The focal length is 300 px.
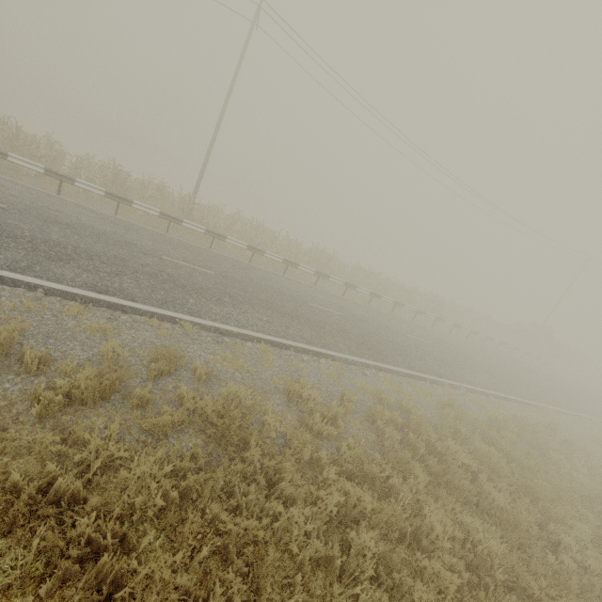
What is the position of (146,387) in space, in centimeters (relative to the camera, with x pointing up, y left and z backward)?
(-146, 263, -511)

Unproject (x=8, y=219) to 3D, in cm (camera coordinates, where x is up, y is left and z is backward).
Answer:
(209, 750, -773)

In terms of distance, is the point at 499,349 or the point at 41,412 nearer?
the point at 41,412

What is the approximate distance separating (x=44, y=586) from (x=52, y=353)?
334cm

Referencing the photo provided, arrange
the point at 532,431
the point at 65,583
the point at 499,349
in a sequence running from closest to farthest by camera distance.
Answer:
the point at 65,583, the point at 532,431, the point at 499,349

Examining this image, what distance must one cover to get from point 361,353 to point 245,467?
6843mm

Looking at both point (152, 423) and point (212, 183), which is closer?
point (152, 423)

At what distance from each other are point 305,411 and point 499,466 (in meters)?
4.83

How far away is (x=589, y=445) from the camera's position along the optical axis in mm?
11008

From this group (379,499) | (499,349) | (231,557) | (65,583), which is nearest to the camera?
(65,583)

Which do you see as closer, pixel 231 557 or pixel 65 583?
pixel 65 583

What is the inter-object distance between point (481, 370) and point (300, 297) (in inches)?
412

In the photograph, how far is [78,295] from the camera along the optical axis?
20.9 ft

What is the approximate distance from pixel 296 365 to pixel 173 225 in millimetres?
11025

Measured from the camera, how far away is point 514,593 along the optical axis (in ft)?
14.8

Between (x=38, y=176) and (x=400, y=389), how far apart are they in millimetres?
16984

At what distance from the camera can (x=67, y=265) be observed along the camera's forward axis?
707 cm

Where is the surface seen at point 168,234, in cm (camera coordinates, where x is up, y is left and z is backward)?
(293, 585, -1331)

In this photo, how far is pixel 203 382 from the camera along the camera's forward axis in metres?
5.84

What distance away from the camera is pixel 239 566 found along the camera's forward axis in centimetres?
339

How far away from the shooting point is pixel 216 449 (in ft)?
15.4

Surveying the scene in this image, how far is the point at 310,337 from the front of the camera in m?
9.73

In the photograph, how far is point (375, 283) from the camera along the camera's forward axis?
21109 mm
